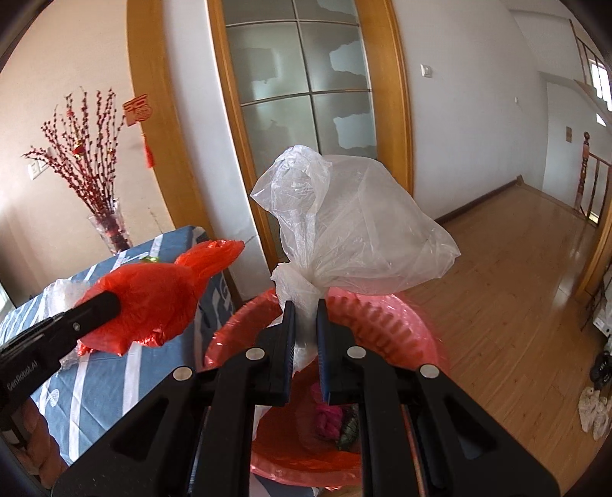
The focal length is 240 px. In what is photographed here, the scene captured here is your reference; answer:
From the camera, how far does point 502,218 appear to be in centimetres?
169.9

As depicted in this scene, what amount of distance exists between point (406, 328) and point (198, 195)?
929 mm

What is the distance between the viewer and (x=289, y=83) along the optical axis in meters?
1.10

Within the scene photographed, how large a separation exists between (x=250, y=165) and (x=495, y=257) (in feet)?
5.58

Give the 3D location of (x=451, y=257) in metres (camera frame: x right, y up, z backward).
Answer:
(0.074, -0.004, -0.105)

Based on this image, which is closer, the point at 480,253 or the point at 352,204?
the point at 352,204

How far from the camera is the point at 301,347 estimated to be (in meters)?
0.11

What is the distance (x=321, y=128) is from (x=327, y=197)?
1.38 metres

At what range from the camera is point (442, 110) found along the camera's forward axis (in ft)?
4.07

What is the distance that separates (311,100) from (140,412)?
4.830ft

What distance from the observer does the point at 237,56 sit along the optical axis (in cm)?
90.7

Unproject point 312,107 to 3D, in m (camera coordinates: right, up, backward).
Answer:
(0.039, 0.827, -1.220)

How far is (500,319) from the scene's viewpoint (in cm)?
92.2

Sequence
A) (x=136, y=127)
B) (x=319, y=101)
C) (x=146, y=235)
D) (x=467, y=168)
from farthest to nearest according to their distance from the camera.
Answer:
(x=467, y=168)
(x=319, y=101)
(x=146, y=235)
(x=136, y=127)

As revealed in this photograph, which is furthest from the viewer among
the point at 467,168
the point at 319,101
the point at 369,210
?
the point at 467,168

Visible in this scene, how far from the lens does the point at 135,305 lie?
0.394 ft

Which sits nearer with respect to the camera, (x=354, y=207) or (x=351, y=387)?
(x=351, y=387)

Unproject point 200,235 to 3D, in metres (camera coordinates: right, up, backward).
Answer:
(-0.299, 0.038, -0.626)

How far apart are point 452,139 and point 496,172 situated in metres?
1.11

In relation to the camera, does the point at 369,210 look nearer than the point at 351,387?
No

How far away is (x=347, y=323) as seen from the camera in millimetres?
372

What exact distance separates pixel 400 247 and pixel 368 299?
236 millimetres

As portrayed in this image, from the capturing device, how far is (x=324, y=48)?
1.04 meters
